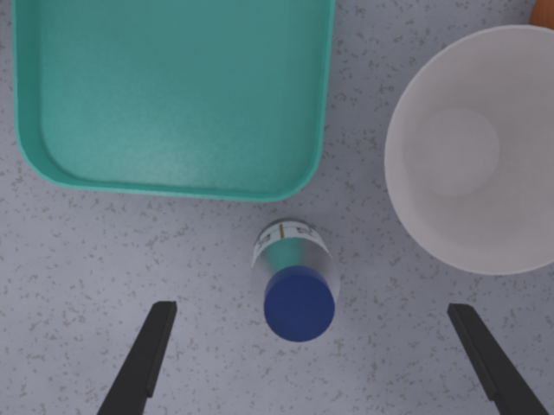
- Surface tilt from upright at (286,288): 90°
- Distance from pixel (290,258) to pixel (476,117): 15.1 cm
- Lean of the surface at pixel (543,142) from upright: 30°
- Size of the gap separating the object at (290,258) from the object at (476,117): 3.8 cm
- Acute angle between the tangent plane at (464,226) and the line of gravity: 30°
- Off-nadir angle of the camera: 9°
